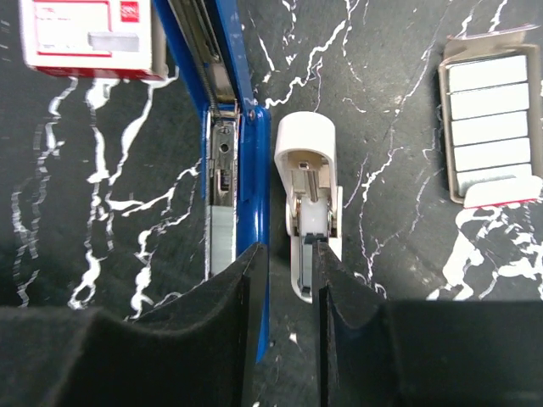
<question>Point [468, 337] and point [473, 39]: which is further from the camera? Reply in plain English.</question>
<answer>From the camera's viewpoint, the farther of point [468, 337] and point [473, 39] is point [473, 39].</answer>
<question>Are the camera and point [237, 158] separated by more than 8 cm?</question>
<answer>Yes.</answer>
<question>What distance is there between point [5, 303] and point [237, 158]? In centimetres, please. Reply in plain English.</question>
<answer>The vector from point [5, 303] to point [237, 158] has a length of 19.7 cm.</answer>
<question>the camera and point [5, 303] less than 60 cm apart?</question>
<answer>Yes.</answer>
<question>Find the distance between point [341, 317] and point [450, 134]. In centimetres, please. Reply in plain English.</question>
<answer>Straight-line distance, point [341, 317] to point [450, 134]: 13.9 cm.</answer>
